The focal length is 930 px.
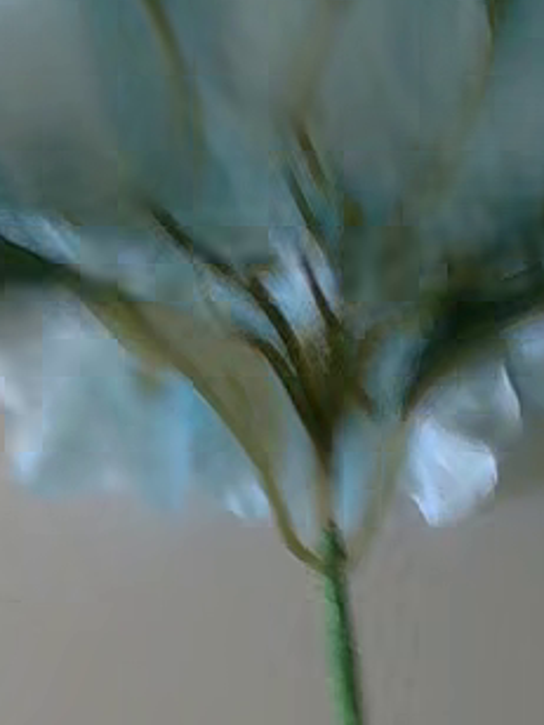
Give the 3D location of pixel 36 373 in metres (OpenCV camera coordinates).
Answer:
(-0.051, 0.002, 0.198)

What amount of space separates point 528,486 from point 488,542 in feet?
0.048

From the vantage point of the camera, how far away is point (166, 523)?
225mm

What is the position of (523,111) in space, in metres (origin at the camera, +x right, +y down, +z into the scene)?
(0.031, -0.031, 0.121)

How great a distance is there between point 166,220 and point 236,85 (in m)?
0.022

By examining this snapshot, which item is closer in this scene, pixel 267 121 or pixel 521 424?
pixel 267 121

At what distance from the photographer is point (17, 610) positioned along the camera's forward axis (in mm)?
235

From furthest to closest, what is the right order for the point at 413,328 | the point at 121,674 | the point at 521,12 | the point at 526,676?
the point at 121,674 > the point at 526,676 > the point at 413,328 > the point at 521,12

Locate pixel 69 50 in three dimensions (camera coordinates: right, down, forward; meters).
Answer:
(-0.027, -0.041, 0.124)

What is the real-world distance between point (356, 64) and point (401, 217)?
0.022 metres

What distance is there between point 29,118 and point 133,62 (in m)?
0.017

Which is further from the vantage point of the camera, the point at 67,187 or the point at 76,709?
the point at 76,709

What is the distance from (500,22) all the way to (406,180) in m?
0.022

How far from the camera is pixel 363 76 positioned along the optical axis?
119mm

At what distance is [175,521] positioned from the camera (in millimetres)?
225

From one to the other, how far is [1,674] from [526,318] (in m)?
0.162

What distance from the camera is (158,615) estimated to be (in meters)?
0.219

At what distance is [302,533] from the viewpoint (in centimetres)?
20.9

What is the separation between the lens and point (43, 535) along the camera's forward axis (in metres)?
0.238

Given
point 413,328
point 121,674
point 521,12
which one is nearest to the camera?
point 521,12

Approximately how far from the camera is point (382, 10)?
0.379 feet

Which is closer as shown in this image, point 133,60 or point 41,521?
point 133,60

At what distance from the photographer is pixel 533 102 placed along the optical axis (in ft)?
0.394
